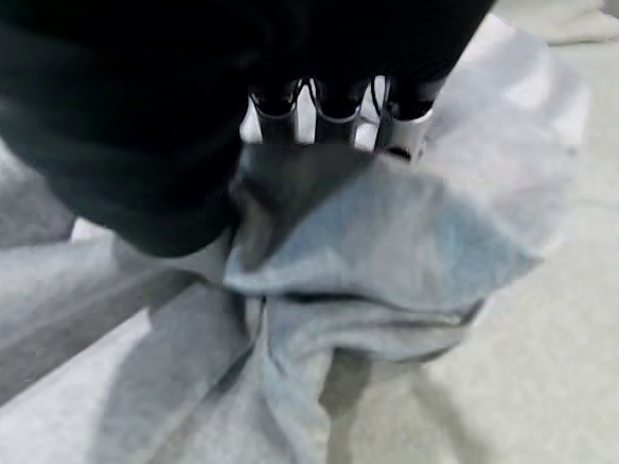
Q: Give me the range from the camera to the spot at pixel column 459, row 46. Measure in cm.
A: 7.9
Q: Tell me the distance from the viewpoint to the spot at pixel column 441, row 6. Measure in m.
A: 0.066
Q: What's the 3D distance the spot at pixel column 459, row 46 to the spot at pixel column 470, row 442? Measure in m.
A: 0.151
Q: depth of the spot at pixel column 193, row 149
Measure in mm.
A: 61
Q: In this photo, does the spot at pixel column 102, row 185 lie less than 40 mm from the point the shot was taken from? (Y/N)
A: N
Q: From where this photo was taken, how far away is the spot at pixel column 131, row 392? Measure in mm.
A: 103
